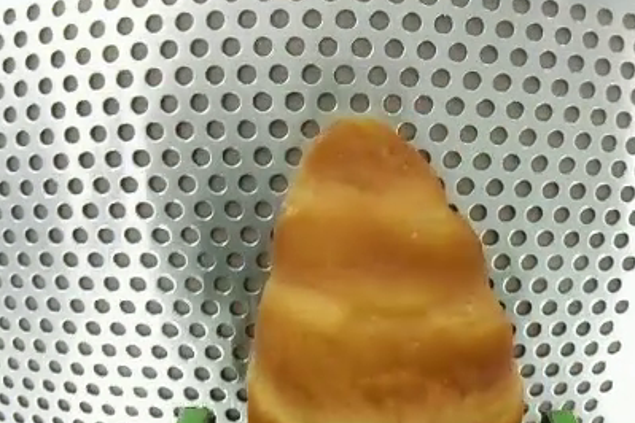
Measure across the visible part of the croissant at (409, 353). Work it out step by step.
Real span ≈ 6.3 cm
Edges: (247, 382), (513, 335)
Apparent span = √((513 − 247)² + (382 − 335)²) = 270 px
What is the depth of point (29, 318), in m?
0.15
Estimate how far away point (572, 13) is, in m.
0.14
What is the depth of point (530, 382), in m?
0.17
